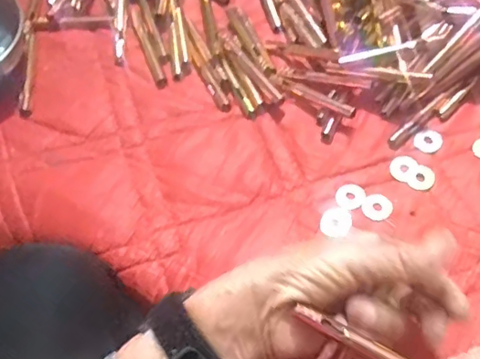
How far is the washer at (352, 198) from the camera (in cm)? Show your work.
Endpoints: (335, 196), (366, 196)
Real span ~ 2.4 cm
Span in pixels = 366 - 335 = 31 px
Focal length ~ 530 px
Depth = focal length * real span / span in pixels = 530 * 2.4 / 31 = 41.0 cm
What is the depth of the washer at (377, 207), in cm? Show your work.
Endpoints: (361, 207), (393, 207)
Real span ~ 2.5 cm
Span in pixels = 393 - 361 = 32 px
Depth = focal length * real span / span in pixels = 530 * 2.5 / 32 = 41.4 cm
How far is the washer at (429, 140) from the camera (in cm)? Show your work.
Endpoints: (412, 141), (443, 141)
Real span ~ 2.5 cm
Span in pixels = 443 - 412 = 31 px
Depth = focal length * real span / span in pixels = 530 * 2.5 / 31 = 42.7 cm
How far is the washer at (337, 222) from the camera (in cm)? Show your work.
Endpoints: (319, 222), (352, 222)
Real span ~ 2.5 cm
Span in pixels = 352 - 319 = 33 px
Depth = focal length * real span / span in pixels = 530 * 2.5 / 33 = 40.2 cm
